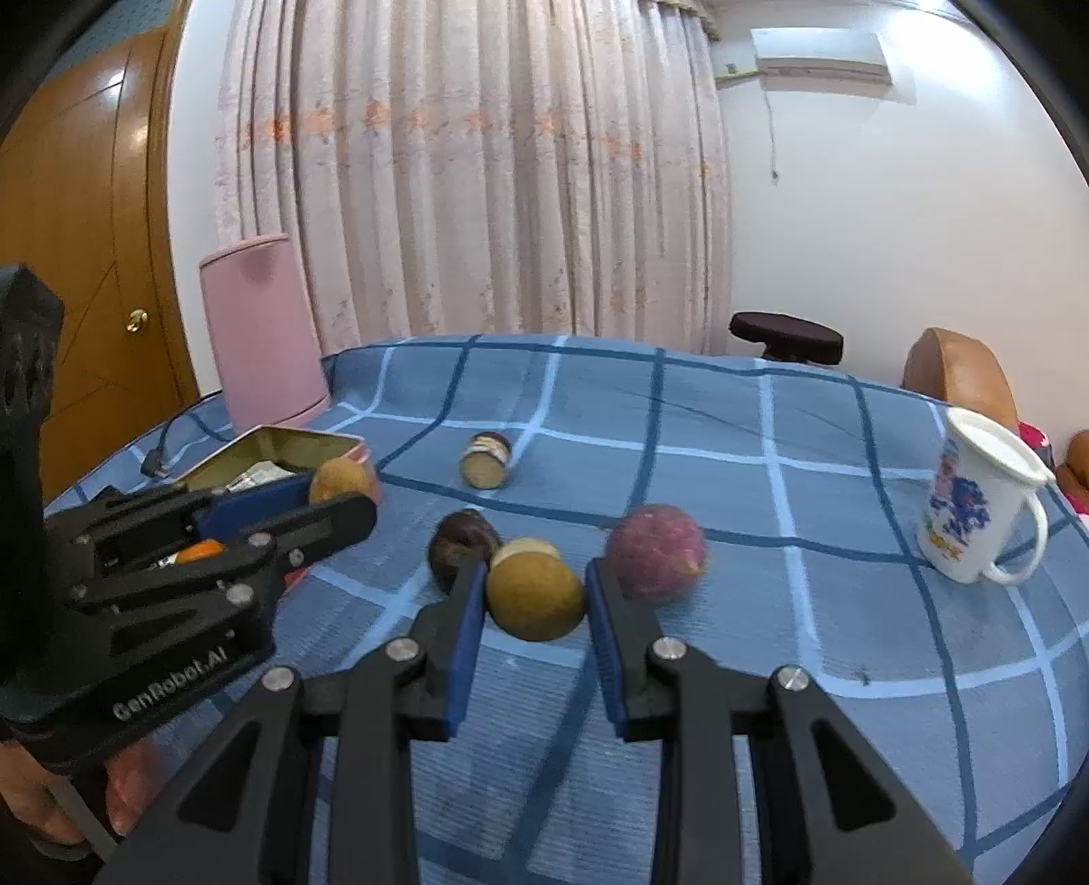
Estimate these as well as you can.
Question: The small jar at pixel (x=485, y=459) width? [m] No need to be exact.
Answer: ~0.04 metres

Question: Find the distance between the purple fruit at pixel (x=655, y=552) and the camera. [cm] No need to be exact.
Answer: ~18 centimetres

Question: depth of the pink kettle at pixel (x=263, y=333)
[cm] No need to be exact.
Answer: ~37 centimetres

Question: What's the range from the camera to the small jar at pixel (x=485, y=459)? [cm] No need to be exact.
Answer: ~29 centimetres

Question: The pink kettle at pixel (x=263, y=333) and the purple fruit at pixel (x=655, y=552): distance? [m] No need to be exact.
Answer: ~0.44 metres

